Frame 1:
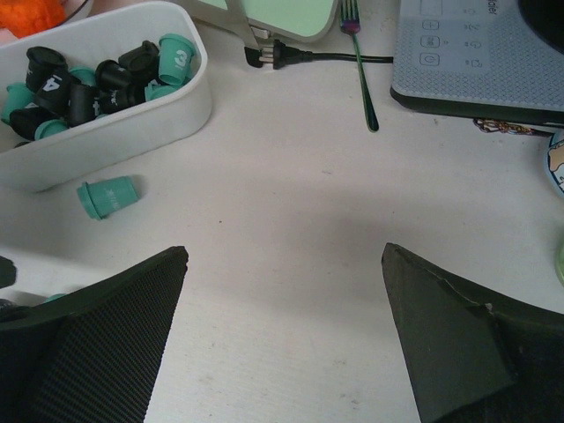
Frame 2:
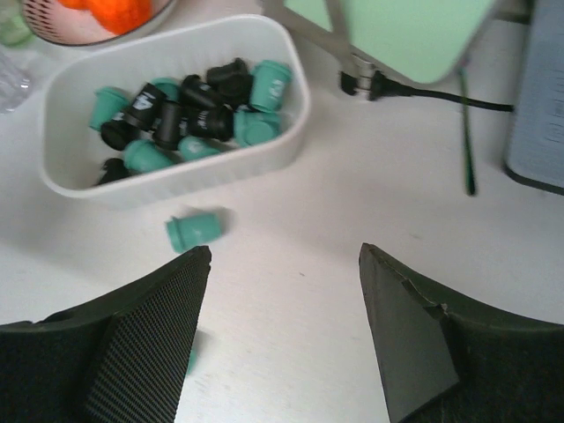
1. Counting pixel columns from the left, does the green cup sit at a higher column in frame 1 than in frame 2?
No
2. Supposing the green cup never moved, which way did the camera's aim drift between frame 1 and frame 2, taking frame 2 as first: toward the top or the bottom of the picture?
The top
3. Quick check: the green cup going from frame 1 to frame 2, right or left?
Right
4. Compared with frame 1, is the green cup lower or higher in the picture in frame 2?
Higher
